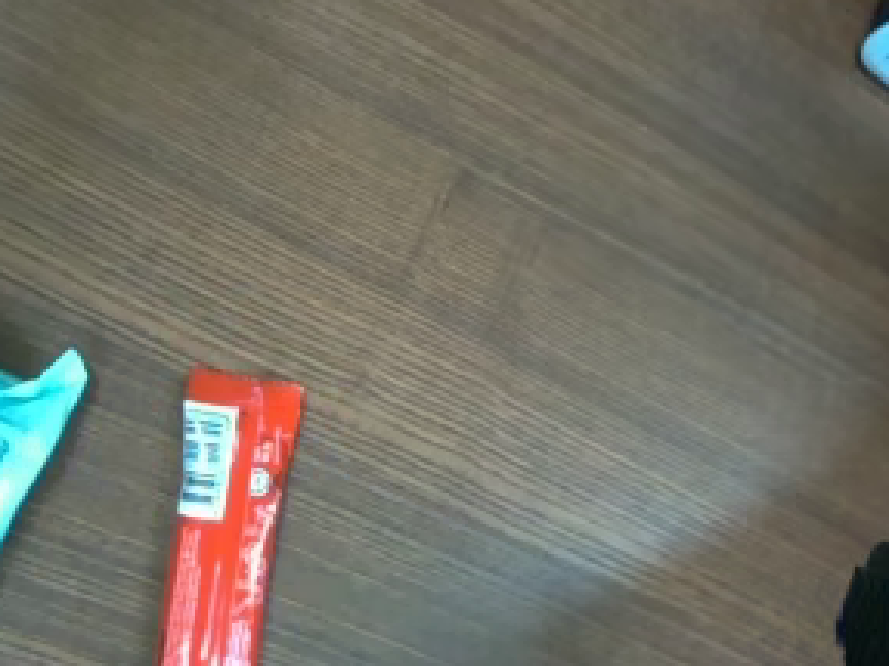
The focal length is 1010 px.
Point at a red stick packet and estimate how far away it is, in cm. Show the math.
Location: (243, 413)
Opposite edges: (169, 584), (265, 595)
Apparent size = √((265 - 169)² + (595 - 584)²) = 97 px
Physical size ≈ 2.8 cm
Depth = focal length · physical size / apparent size = 1010 · 2.8 / 97 = 29.2 cm
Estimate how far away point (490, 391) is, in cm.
33.3
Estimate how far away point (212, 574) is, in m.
0.287
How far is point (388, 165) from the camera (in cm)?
32.9
